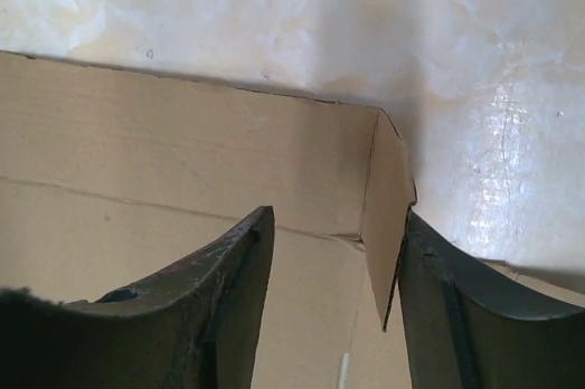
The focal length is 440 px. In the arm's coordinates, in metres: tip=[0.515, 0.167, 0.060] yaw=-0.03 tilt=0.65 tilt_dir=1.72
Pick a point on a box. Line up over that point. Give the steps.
Box: at (118, 171)
Where the gripper would land: (341, 191)
Error right in the image ≈ -0.101 m
Error up in the image ≈ 0.005 m
Image right, in the arm's axes = (cos(yaw), sin(yaw)) = (cos(-0.03), sin(-0.03)) = (1.000, -0.030)
Image up, in the arm's axes = (-sin(yaw), cos(yaw)) = (0.030, 1.000)
Move = error right * image right + error up * image up = -0.101 * (1.000, -0.030) + 0.005 * (0.030, 1.000) = (-0.101, 0.008) m
New position = tip + move = (0.515, 0.167) + (-0.101, 0.008) = (0.414, 0.175) m
Length of the move = sqrt((-0.101)^2 + 0.008^2) = 0.101 m
Lined up before moving (within 0.02 m)? 0.101 >= 0.02, so no
